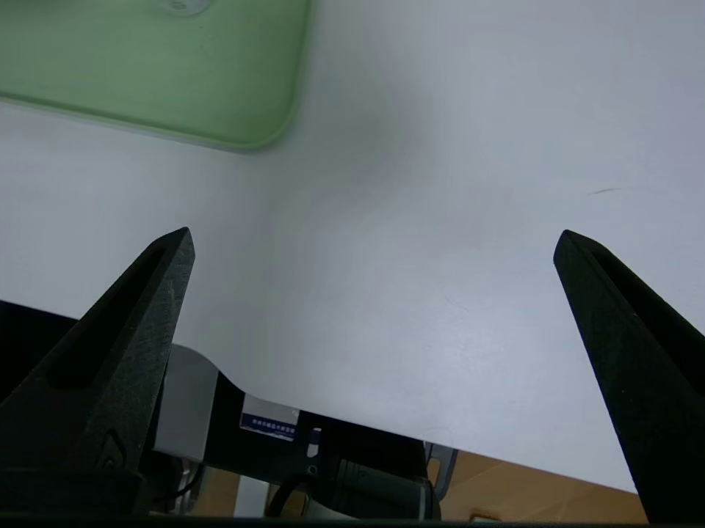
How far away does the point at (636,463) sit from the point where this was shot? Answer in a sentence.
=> The point at (636,463) sits 8.7cm from the camera.
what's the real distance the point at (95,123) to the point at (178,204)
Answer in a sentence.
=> The 3D distance between the point at (95,123) and the point at (178,204) comes to 8.1cm.
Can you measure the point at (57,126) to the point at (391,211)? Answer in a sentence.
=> A string stretched from the point at (57,126) to the point at (391,211) would measure 24.0cm.
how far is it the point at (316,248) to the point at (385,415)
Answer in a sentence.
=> The distance separating the point at (316,248) and the point at (385,415) is roughly 12.6cm.
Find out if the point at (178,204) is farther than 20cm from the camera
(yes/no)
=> Yes
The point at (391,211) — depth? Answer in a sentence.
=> The photo places the point at (391,211) at a depth of 31.5cm.
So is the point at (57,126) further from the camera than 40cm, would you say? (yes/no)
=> No
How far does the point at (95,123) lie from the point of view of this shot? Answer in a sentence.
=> The point at (95,123) has a depth from the camera of 32.1cm.
